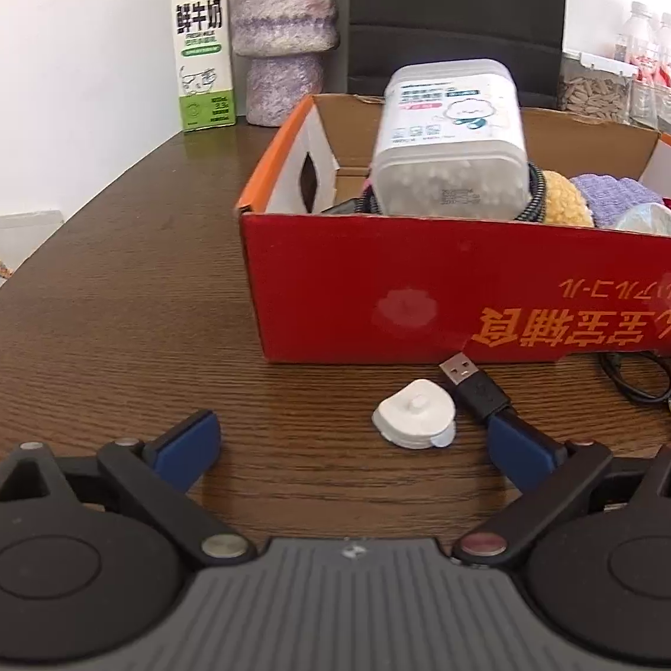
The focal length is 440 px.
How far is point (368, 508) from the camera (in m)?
0.134
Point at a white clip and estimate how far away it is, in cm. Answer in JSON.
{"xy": [414, 422], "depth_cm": 15.2}
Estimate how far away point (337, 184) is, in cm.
34.2
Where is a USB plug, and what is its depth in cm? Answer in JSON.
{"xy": [475, 389], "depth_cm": 16.3}
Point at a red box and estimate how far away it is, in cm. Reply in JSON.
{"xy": [507, 296], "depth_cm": 16.1}
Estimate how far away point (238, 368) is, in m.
0.185
